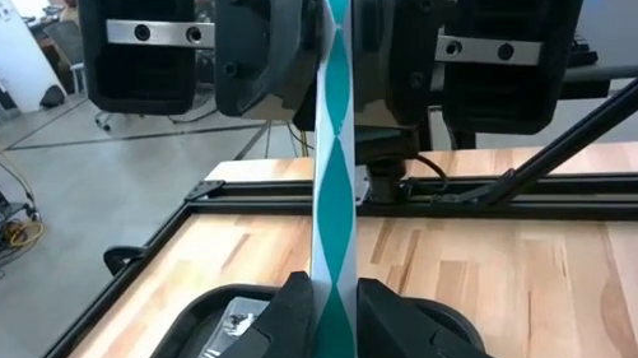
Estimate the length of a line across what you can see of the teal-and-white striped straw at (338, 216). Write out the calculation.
Physical size ≈ 1.1 cm
Edges: (312, 216), (355, 216)
Apparent size = 355 - 312 = 43 px
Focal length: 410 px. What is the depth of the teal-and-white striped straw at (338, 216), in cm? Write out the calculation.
Depth = focal length · physical size / apparent size = 410 · 1.1 / 43 = 10.5 cm
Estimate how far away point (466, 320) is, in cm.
39.3
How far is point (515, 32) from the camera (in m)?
0.155
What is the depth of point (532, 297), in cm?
42.1
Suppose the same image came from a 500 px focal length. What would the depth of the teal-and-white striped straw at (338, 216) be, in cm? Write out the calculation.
Depth = focal length · physical size / apparent size = 500 · 1.1 / 43 = 12.8 cm
